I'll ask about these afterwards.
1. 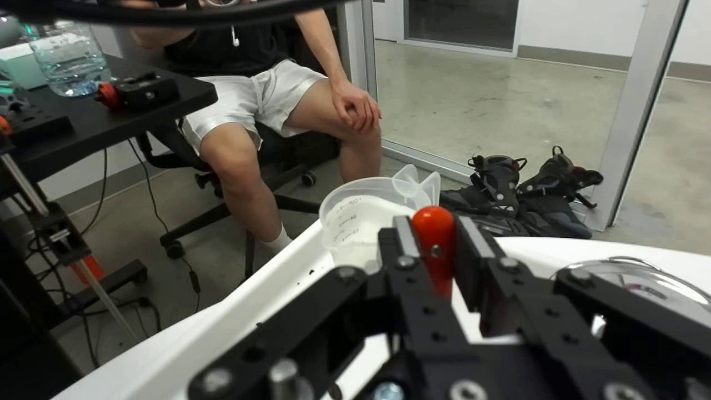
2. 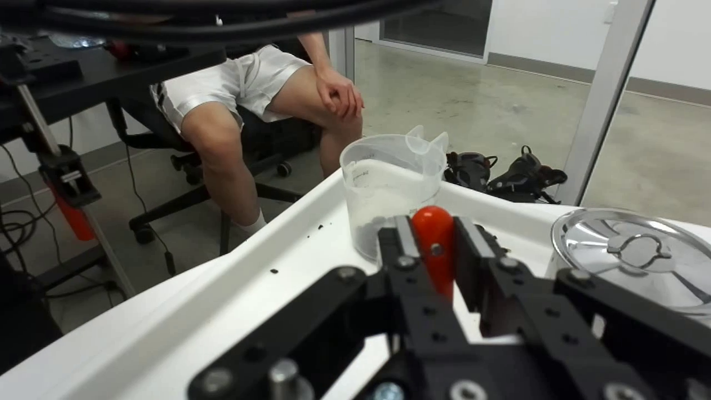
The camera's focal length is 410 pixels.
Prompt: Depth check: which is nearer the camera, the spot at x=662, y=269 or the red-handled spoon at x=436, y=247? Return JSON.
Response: {"result": "red-handled spoon at x=436, y=247"}

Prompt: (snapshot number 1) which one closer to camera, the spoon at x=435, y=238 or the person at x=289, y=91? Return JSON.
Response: {"result": "spoon"}

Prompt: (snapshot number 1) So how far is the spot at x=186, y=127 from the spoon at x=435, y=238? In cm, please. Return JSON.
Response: {"result_cm": 98.7}

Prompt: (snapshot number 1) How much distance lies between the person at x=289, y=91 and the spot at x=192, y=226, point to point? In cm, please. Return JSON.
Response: {"result_cm": 62.7}

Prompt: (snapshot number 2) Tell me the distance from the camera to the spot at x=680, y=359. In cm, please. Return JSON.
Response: {"result_cm": 9.6}

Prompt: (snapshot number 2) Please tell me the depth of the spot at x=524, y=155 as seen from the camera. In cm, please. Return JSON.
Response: {"result_cm": 149.6}

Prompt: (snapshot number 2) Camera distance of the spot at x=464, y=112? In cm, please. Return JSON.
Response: {"result_cm": 235.2}

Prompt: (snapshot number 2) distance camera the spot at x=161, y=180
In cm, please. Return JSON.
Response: {"result_cm": 171.0}

